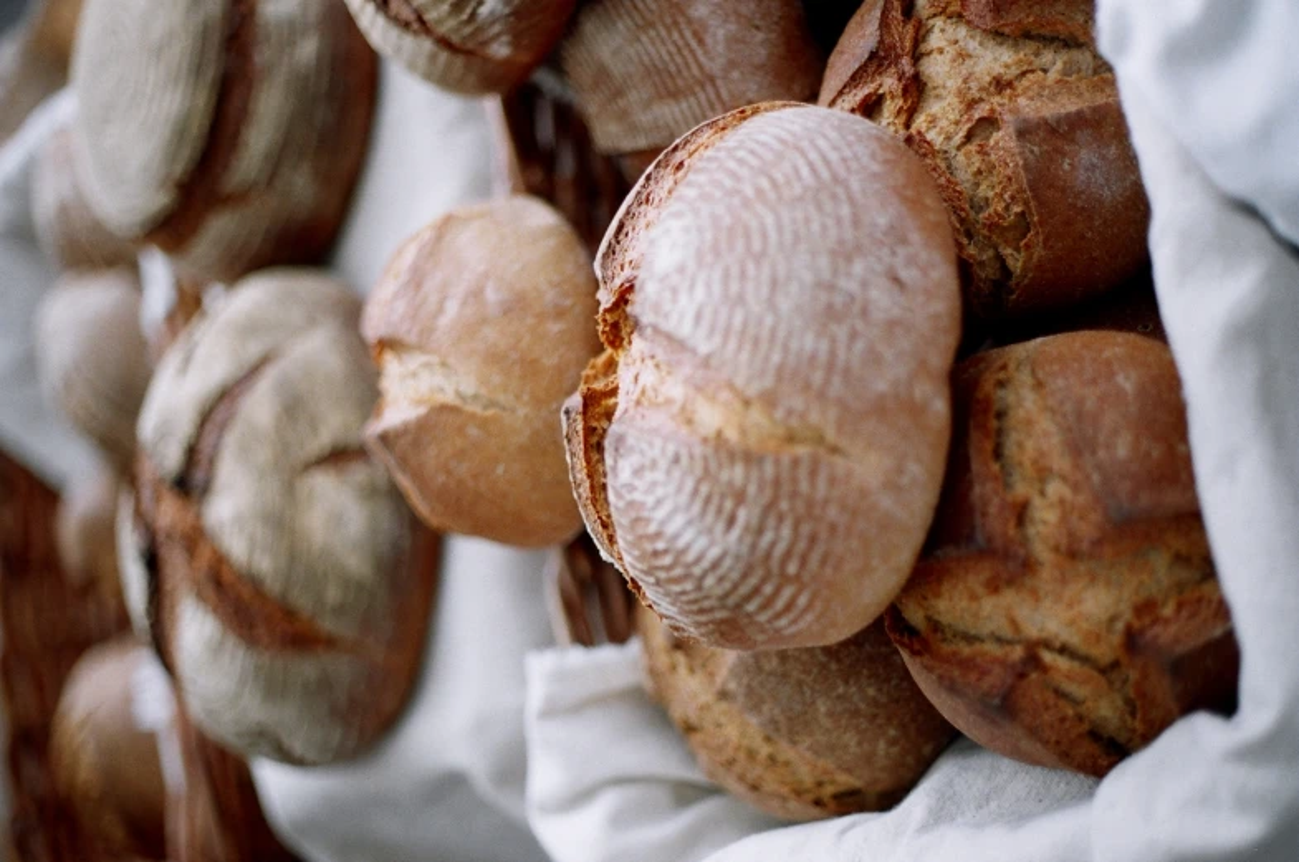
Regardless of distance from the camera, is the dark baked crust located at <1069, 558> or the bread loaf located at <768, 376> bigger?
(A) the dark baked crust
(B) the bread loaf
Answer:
(B) the bread loaf
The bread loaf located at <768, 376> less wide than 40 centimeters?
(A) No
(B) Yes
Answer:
(B) Yes
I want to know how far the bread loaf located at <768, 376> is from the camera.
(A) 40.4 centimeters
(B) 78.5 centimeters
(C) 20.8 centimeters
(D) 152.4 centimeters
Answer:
(B) 78.5 centimeters
